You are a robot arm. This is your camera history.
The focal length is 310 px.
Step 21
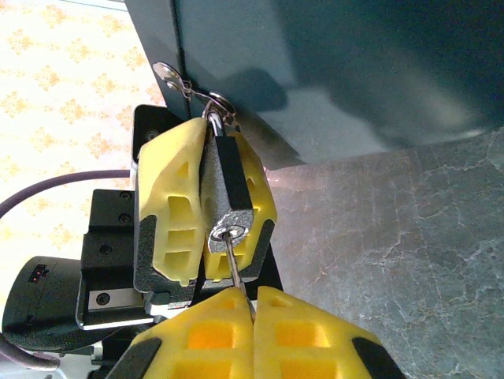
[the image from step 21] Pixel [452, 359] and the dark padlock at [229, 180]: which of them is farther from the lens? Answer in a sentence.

Pixel [452, 359] is the more distant one.

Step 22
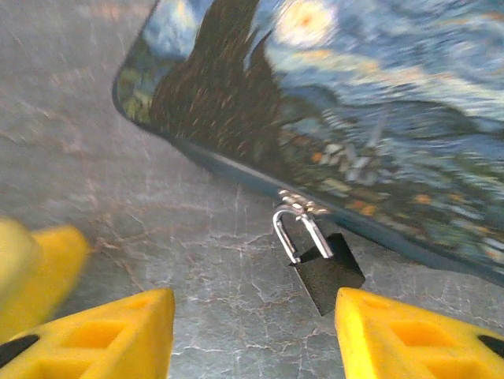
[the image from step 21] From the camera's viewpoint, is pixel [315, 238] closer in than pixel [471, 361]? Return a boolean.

false

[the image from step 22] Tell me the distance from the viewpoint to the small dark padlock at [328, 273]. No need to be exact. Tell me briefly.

Around 0.15 metres.

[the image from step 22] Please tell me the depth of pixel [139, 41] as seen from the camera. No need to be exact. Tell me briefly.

0.12 metres or so.

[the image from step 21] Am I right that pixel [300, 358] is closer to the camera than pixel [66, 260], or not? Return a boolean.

true

